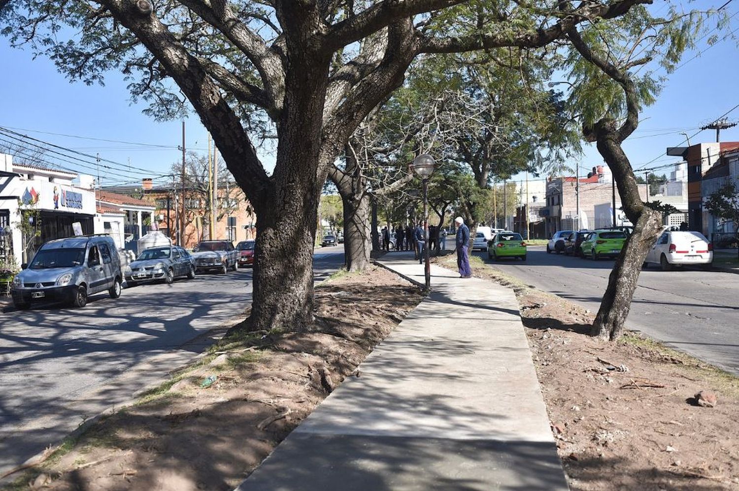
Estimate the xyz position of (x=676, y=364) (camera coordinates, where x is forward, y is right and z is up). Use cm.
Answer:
(779, 364, -140)

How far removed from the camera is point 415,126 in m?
19.4

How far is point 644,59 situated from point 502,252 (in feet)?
78.3

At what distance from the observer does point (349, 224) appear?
22.6m

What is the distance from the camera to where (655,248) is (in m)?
25.5

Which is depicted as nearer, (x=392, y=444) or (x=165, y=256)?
(x=392, y=444)

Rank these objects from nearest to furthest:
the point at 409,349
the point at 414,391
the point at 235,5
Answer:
the point at 414,391
the point at 409,349
the point at 235,5

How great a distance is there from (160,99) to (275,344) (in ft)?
37.2

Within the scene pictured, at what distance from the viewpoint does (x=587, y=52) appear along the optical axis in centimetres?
996

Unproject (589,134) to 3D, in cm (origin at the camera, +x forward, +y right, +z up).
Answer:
(1029, 345, 174)

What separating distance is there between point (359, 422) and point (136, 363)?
17.1ft

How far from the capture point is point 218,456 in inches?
180

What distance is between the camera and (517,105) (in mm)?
17562

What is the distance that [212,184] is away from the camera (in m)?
54.7

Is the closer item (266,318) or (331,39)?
(331,39)

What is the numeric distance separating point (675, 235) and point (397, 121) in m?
11.6

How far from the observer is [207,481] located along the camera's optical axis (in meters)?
4.24

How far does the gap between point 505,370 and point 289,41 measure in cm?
438

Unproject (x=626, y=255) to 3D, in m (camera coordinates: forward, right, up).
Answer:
(9.33, 3.65, -0.14)

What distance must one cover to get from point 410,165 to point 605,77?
6.81 meters

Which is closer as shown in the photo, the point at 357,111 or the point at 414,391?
the point at 414,391

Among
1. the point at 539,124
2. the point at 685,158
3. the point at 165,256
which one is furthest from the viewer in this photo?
the point at 685,158

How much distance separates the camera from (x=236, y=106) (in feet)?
57.5
